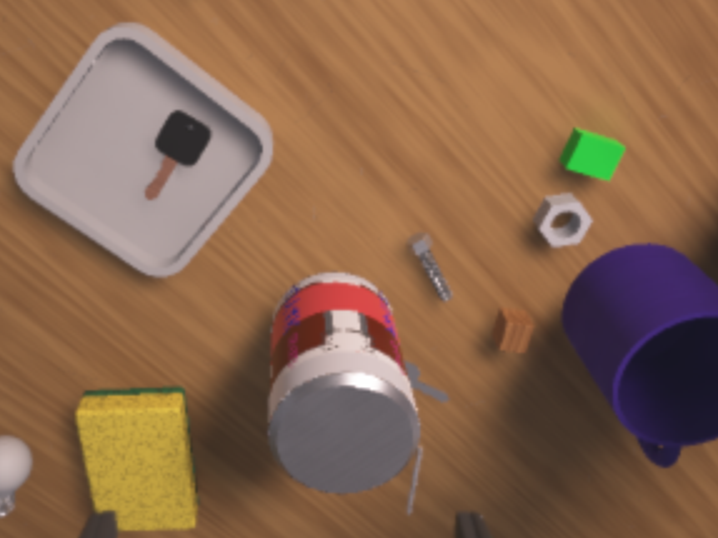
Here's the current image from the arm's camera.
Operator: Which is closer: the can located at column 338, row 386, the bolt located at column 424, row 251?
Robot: the can
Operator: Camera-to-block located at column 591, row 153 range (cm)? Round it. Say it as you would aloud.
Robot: forty-one centimetres
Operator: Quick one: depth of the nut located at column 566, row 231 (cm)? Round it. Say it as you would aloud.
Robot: forty-four centimetres
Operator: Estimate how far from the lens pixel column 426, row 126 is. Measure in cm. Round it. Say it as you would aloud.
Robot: forty-one centimetres
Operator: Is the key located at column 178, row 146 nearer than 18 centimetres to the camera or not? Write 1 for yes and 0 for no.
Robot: 0
